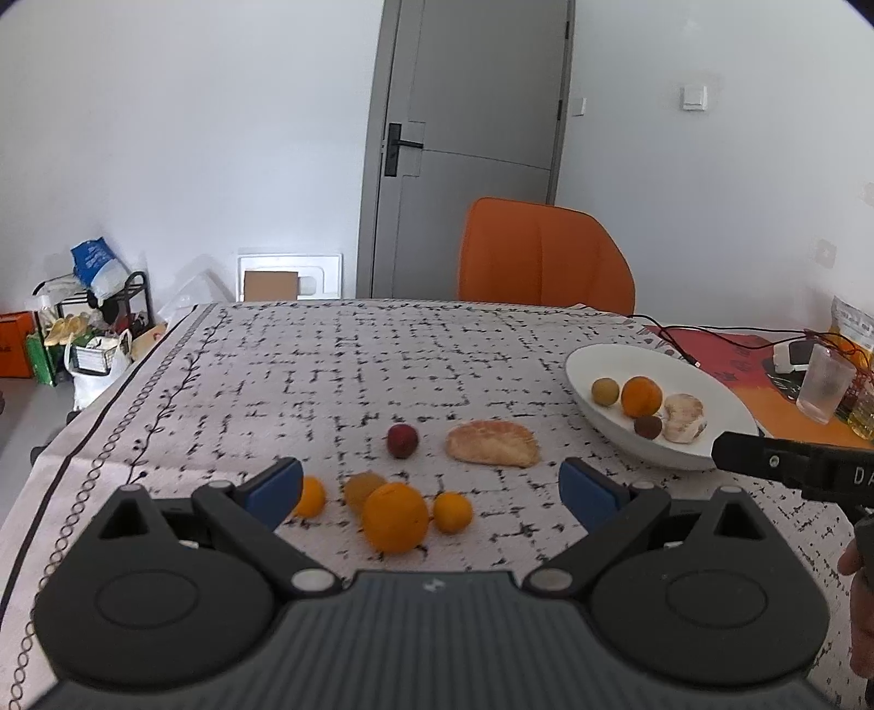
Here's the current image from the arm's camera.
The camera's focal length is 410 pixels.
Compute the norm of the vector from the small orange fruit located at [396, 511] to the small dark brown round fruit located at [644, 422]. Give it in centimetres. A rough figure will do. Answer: About 24 centimetres
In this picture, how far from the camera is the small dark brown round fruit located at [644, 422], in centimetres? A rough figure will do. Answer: About 32 centimetres
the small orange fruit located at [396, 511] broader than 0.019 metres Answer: Yes
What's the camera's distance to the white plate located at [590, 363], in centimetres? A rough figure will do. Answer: About 40 centimetres
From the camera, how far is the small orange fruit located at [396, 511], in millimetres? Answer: About 202 millimetres
